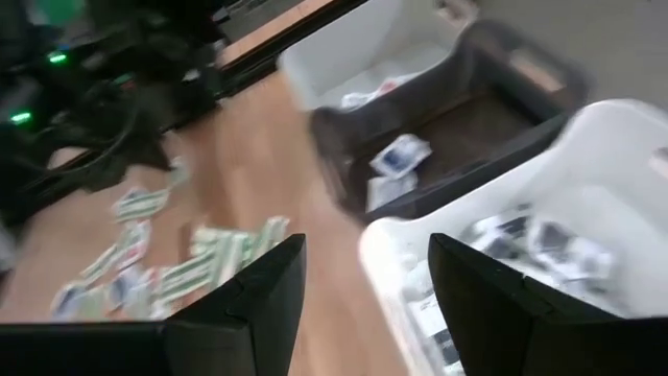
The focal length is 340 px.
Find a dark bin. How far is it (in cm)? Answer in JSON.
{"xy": [491, 103], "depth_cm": 34.5}
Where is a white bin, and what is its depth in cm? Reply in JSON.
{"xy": [592, 183], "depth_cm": 25.7}
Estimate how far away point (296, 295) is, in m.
0.089
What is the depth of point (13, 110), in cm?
31.5
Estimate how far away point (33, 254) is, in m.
0.525
